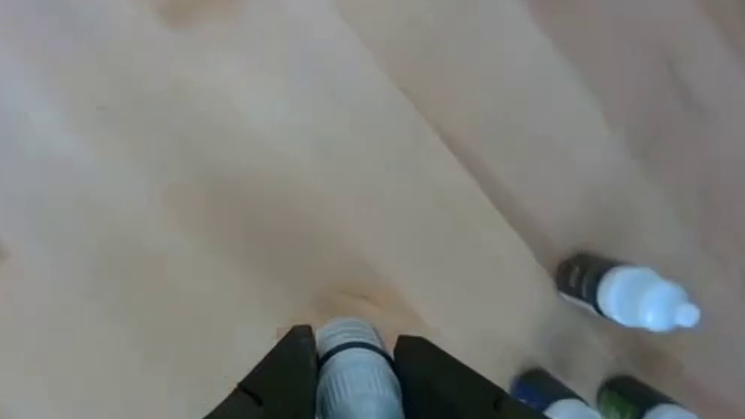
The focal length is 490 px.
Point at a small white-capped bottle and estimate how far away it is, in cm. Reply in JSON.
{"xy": [621, 290], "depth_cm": 14.1}
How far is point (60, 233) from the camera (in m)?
0.159
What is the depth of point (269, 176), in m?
0.160
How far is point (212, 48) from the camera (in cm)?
15.1
